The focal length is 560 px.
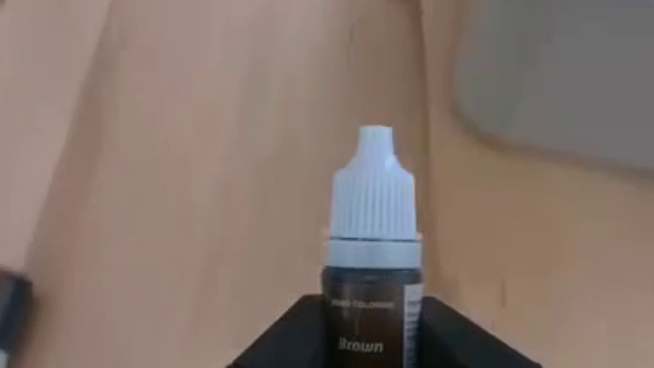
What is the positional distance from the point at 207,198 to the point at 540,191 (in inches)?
4.88

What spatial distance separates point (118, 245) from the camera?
190mm

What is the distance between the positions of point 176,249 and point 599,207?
0.510 feet

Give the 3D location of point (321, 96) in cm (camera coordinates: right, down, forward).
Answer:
(-0.2, -3.5, 23.2)

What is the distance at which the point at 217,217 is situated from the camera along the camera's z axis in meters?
0.198

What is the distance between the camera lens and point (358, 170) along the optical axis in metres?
0.099

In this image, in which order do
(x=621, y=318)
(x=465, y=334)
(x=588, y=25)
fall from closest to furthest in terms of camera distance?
1. (x=465, y=334)
2. (x=588, y=25)
3. (x=621, y=318)

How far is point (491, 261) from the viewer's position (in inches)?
7.70

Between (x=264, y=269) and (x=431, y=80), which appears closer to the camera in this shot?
(x=264, y=269)

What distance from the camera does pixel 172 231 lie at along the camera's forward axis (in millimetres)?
194

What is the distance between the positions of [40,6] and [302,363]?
9.36 inches

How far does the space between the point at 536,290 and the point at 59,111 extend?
189 millimetres

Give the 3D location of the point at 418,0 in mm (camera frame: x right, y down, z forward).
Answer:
(43, -85, 268)

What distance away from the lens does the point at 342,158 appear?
215 mm

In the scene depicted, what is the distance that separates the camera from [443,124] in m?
0.228

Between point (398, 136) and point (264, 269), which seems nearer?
point (264, 269)

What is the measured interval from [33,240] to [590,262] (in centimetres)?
19.3

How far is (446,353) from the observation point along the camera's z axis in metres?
0.080

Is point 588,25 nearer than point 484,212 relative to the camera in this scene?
Yes

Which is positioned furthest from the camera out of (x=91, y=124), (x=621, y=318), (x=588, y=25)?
(x=91, y=124)

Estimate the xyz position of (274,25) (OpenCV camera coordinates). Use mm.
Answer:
(-23, -70, 253)

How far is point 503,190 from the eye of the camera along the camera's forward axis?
21.2cm

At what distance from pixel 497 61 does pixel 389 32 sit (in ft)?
0.243
